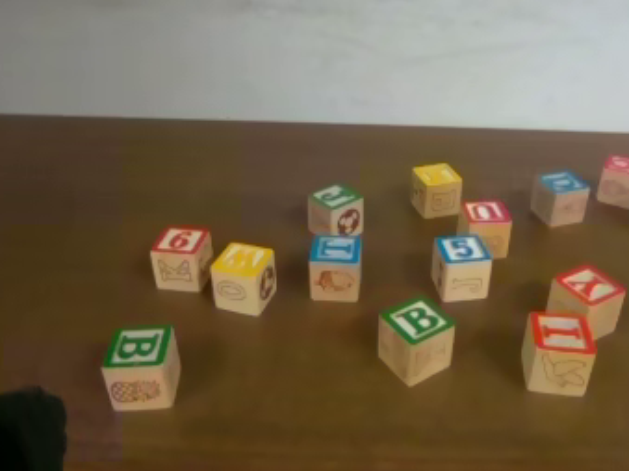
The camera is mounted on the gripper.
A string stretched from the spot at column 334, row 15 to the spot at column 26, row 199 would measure 0.312 m.
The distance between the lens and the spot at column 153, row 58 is 0.605 m.
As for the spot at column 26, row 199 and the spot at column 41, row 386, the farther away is the spot at column 26, row 199.
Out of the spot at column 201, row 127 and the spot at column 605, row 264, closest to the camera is the spot at column 605, row 264.
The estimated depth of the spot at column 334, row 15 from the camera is 0.556 m.
